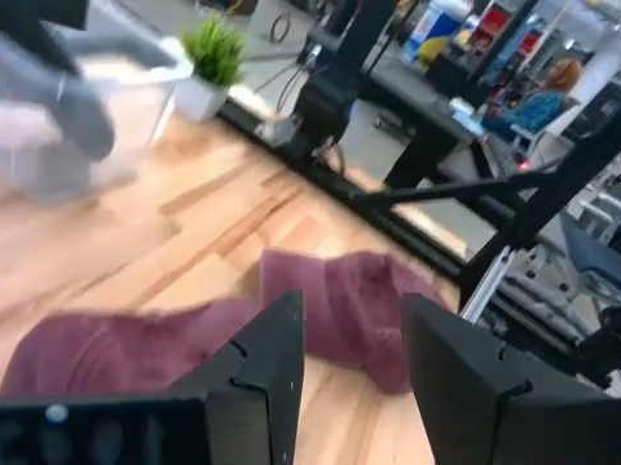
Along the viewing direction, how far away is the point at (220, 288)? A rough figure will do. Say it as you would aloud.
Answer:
nineteen inches
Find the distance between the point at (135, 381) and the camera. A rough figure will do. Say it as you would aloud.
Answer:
twelve inches
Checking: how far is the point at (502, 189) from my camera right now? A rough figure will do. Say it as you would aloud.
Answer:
twenty-three inches
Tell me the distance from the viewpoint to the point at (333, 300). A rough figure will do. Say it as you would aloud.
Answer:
eighteen inches
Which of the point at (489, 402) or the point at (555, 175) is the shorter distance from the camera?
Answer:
the point at (489, 402)
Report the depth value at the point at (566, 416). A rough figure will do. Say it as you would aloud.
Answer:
two inches
